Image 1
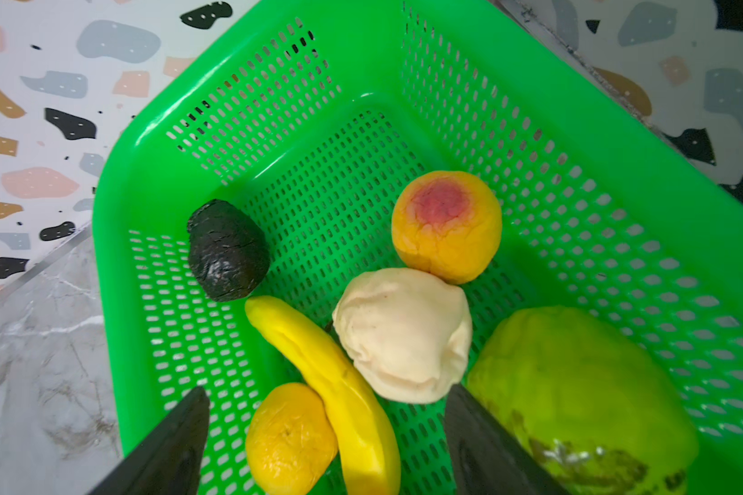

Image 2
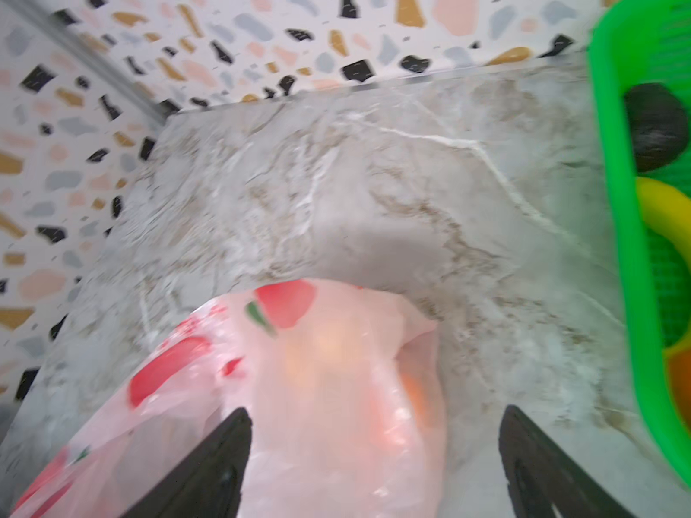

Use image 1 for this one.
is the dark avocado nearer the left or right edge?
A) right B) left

B

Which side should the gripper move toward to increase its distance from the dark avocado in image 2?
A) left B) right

A

